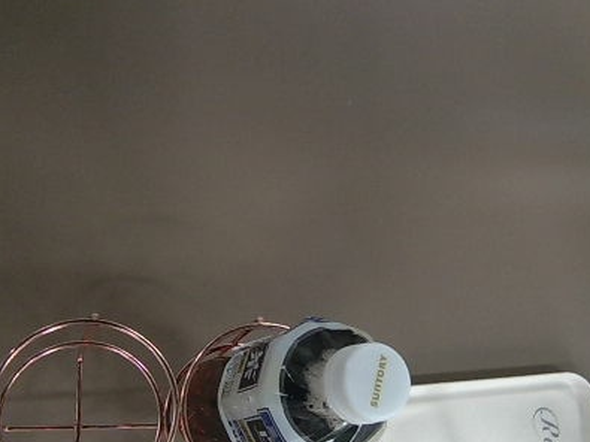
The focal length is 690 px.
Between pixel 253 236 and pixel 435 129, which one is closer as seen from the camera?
pixel 253 236

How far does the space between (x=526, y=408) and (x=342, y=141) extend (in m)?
0.275

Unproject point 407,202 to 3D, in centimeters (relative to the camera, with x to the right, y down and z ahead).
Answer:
(9.2, -1.5, 57.0)

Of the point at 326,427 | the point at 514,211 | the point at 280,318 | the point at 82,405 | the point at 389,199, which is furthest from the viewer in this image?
the point at 514,211

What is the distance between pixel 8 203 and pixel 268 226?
180mm

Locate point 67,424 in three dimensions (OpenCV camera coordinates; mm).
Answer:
(-149, 134, 448)

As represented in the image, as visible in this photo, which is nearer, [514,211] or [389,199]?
[389,199]

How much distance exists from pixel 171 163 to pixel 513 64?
12.87 inches

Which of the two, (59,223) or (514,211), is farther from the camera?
(514,211)

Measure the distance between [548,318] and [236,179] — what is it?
11.92 inches

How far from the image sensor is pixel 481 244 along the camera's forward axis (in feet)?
1.940

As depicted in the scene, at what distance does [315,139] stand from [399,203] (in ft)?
0.284

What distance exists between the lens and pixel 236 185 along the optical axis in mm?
519

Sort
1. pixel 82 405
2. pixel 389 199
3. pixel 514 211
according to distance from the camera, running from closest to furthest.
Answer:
pixel 82 405, pixel 389 199, pixel 514 211

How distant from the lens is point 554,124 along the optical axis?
64.0cm

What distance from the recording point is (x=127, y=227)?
1.587 feet

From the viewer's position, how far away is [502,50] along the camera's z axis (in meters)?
0.631

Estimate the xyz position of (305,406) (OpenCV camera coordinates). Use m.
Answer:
(0.005, 0.081, 0.297)

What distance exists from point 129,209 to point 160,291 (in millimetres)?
61

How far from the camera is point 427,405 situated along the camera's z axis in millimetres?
547

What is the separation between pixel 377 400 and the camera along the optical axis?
0.915 ft

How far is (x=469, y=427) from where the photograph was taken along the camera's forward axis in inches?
21.99

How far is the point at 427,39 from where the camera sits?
1.978ft
